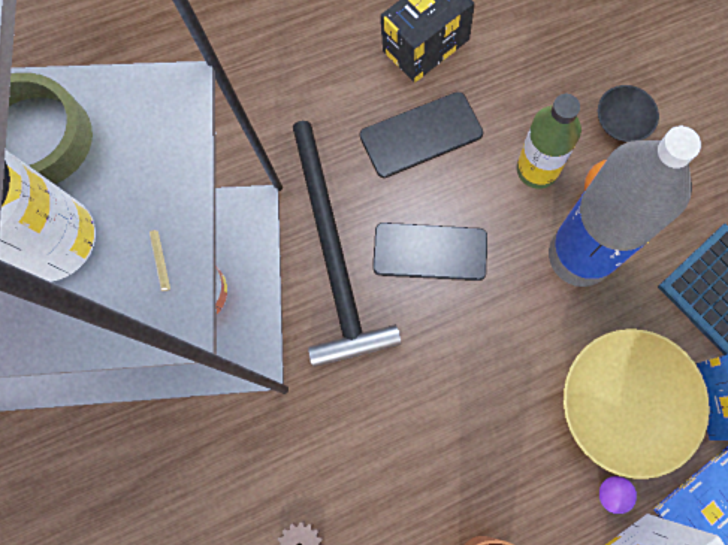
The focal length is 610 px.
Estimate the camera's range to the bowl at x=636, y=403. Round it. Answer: 28 inches
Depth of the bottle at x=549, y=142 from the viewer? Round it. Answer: 27 inches
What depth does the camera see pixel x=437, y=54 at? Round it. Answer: 33 inches
